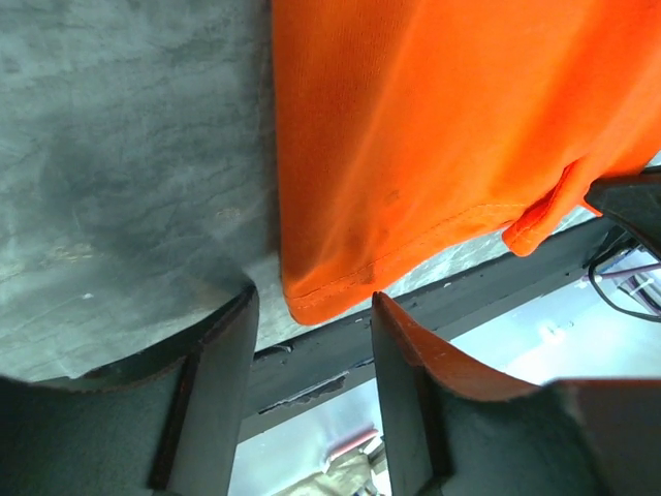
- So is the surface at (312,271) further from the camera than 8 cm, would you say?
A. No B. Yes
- B
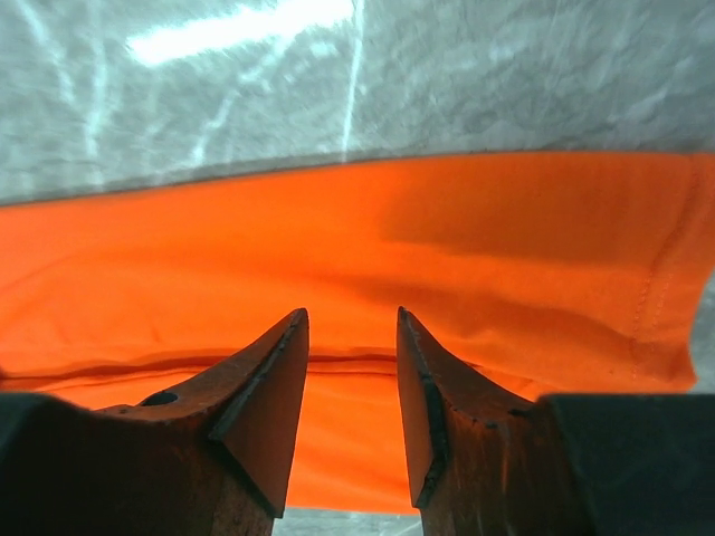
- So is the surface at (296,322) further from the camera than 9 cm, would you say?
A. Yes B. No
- A
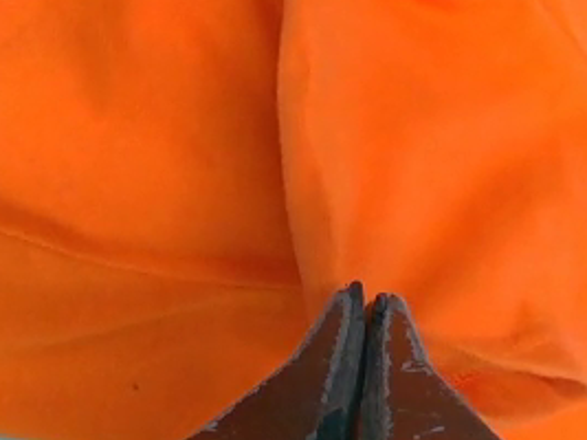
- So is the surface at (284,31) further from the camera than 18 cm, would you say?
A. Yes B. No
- A
